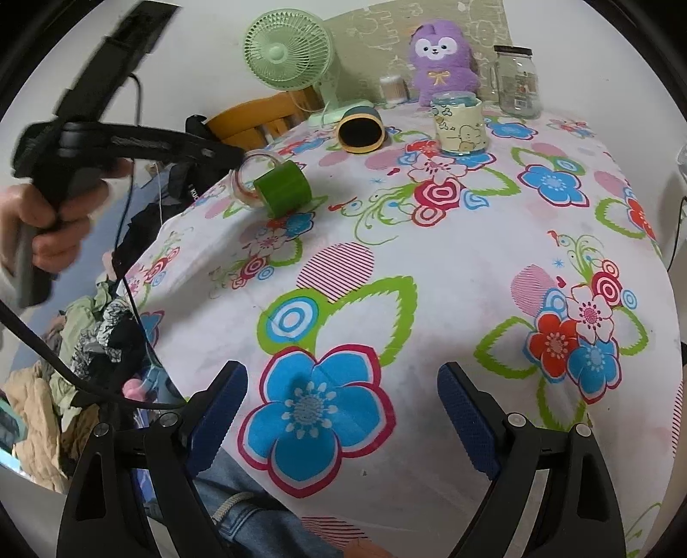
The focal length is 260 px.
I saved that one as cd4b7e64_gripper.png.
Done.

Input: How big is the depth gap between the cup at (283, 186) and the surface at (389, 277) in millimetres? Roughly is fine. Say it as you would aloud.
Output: Seventy-one millimetres
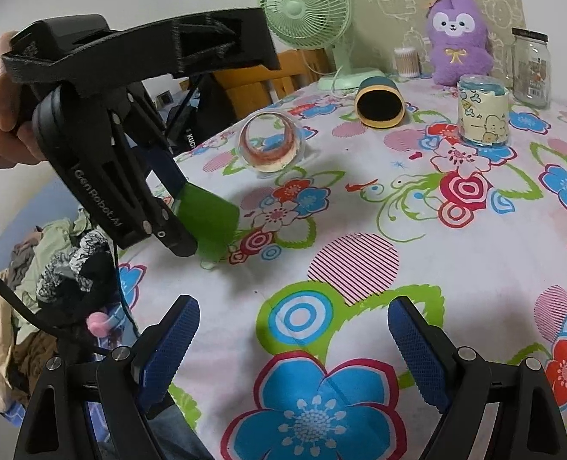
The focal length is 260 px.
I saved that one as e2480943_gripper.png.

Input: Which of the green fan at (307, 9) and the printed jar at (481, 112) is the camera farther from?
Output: The green fan
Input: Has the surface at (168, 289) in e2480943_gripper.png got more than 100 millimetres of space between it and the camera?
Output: Yes
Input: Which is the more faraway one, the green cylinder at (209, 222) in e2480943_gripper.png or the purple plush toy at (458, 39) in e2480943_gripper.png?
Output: The purple plush toy
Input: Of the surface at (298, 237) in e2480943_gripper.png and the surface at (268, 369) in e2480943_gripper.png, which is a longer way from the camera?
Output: The surface at (298, 237) in e2480943_gripper.png
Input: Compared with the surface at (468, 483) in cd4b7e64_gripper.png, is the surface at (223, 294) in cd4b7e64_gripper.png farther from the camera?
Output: Yes
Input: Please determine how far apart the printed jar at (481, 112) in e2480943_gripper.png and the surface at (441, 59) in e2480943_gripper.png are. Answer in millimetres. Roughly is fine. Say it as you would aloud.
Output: Two hundred ninety-two millimetres
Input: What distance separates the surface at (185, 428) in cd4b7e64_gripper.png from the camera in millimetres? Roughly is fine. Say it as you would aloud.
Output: Sixty-four millimetres
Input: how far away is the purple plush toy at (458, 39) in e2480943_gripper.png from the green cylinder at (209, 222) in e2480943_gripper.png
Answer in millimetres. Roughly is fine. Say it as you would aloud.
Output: Five hundred thirty-five millimetres
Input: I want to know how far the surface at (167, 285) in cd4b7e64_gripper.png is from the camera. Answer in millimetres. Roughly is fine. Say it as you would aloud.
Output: Two hundred seventy-five millimetres
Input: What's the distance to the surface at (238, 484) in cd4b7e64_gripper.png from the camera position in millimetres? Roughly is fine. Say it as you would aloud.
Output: Two hundred sixty-three millimetres
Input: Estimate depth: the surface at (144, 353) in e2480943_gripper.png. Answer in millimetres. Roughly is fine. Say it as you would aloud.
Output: Seventy-one millimetres
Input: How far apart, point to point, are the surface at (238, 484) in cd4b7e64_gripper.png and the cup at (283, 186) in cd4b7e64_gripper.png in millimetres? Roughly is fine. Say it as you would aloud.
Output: Three hundred seventy millimetres
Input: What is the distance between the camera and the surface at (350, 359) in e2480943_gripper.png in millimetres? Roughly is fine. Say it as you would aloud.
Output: One hundred twenty-one millimetres
